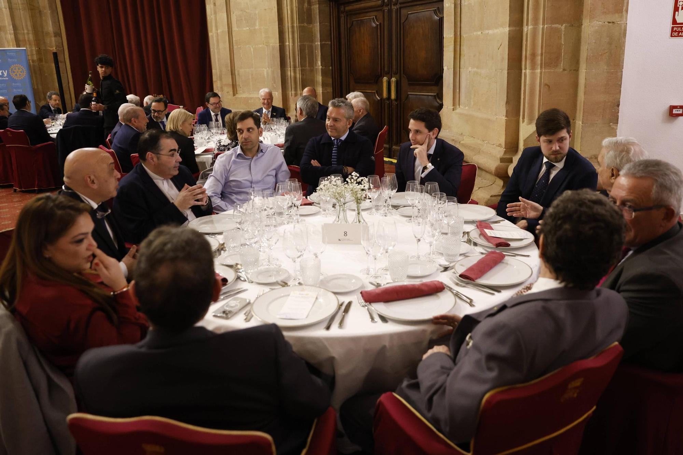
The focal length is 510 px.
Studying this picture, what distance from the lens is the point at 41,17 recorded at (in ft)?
39.0

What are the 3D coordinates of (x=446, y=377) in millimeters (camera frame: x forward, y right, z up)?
(1606, 334, -476)

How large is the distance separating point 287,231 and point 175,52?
10754 millimetres

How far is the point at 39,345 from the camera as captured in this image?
170 cm

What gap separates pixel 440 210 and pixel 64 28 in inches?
500

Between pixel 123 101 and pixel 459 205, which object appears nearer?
pixel 459 205

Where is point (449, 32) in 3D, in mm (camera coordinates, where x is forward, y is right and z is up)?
(6008, 1282, 2308)

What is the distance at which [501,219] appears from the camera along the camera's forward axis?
3037 mm

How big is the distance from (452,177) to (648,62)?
2.36 metres

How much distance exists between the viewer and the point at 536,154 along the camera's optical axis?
3.54 metres

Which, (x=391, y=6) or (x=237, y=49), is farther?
(x=237, y=49)

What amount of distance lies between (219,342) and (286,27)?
8.61 m

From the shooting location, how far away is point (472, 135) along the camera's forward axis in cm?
590

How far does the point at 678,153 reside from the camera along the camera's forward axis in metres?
4.94

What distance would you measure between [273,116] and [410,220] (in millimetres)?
5708

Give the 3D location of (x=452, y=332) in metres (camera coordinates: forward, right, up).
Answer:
(1.90, 0.42, -0.39)

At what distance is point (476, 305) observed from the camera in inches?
78.7

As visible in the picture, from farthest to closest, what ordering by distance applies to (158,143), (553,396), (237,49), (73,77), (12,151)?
(73,77) → (237,49) → (12,151) → (158,143) → (553,396)

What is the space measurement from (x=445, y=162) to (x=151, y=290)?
304 cm

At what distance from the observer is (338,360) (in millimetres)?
1855

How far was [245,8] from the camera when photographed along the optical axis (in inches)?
372

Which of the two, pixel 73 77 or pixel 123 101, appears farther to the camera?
pixel 73 77

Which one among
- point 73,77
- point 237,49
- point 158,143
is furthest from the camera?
point 73,77
